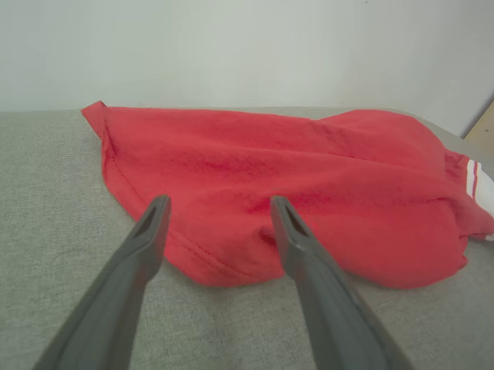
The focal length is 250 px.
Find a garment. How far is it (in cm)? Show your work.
Position in the image: (372, 180)
Opposite edges: (111, 192), (476, 203)
Size in the image = sqrt((476 - 111)^2 + (203 - 192)^2) = 365 px
Actual size ≈ 31.2 cm
Distance from the camera = focal length * actual size / size in the image = 250 * 31.2 / 365 = 21.4 cm
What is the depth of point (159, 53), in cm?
48.0
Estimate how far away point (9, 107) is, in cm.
44.4
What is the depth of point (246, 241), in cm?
15.5
